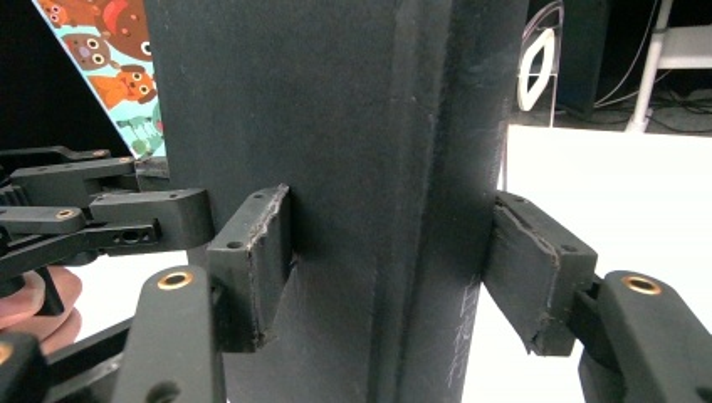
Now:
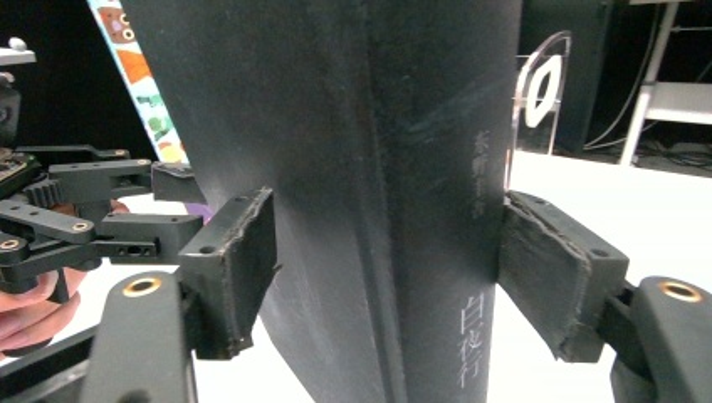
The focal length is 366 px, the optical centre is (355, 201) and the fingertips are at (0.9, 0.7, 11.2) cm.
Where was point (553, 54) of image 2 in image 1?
[546, 27]
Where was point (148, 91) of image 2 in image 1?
[128, 114]
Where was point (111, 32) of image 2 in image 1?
[80, 59]
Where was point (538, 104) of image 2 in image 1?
[531, 85]
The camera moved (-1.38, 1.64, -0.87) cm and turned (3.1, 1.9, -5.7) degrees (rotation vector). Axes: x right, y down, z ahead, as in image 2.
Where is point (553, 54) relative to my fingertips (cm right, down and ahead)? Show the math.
Match in image 1: (546, 27)
Lens distortion: small
With the camera's turn undone = (546, 27) rotated by (-3.1, -1.9, 5.7) degrees = (541, 72)
Parallax in y = 72 − 54 = 18 px
Pixels from centre = 72 − 201 = -129 px
Depth = (focal length × move down − pixels from centre × move ahead) / parallax = (366 × 1.64 − (-129) × (-0.87)) / 18 = (600.24 − 112.23) / 18 = 488.01 / 18 = 27.1 cm
Right of the camera ≈ 14.8 cm
Down from the camera ≈ -11.0 cm
Offset = (right, down, depth) − fingertips = (14.8, -11.0, 27.1) − (0.9, 0.7, 11.2) = (13.9, -11.7, 15.9) cm
Between the fingers? no
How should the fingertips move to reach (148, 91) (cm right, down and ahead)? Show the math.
Match in image 1: (128, 114)
Lens distortion: small
With the camera's turn undone = (128, 114) rotated by (-3.1, -1.9, 5.7) degrees = (123, 110)
Parallax in x = 123 − 148 = -25 px
Pixels from centre = 123 − 355 = -232 px
Depth = (focal length × move right − pixels from centre × move ahead) / parallax = (366 × (-1.38) − (-232) × (-0.87)) / (-25) = (-505.08 − 201.84) / (-25) = -706.92 / (-25) = 28.3 cm
Right of the camera = (x − centre x) × depth / focal length = (148 − 355) × 28.3 / 366 = -16.0 cm
Down from the camera = (y − centre y) × depth / focal length = (91 − 201) × 28.3 / 366 = -8.5 cm
Offset = (right, down, depth) − fingertips = (-16.0, -8.5, 28.3) − (0.9, 0.7, 11.2) = (-16.9, -9.2, 17.1) cm
Between the fingers? no
